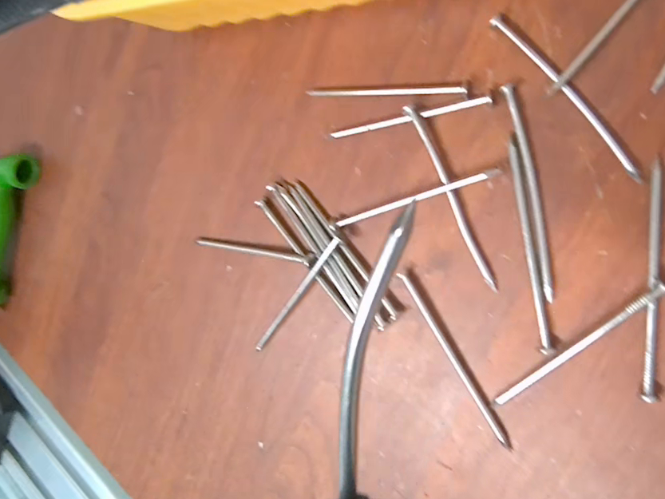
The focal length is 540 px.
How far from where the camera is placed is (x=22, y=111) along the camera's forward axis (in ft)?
1.12

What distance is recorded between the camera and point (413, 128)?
0.689 feet

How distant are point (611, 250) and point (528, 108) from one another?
5.4cm

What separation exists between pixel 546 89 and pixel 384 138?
6.4 cm

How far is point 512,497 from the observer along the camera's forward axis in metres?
0.20

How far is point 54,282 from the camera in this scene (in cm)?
33.5

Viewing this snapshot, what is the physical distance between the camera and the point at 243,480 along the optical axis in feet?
0.88

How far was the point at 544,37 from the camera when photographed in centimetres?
18.3

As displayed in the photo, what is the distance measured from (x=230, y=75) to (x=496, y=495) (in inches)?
8.06

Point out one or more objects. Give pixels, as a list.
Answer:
- single nail (357, 361)

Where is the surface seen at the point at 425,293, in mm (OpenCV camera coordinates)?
(37, 16, 212)

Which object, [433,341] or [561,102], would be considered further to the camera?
[433,341]

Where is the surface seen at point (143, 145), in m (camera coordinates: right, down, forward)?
(-0.100, -0.052, 0.290)

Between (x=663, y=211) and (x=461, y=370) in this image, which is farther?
(x=461, y=370)

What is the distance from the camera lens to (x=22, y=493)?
36.4 cm

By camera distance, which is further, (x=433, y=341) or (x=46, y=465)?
(x=46, y=465)

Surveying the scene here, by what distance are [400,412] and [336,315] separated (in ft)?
0.15

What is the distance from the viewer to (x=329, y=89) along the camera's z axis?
228 mm
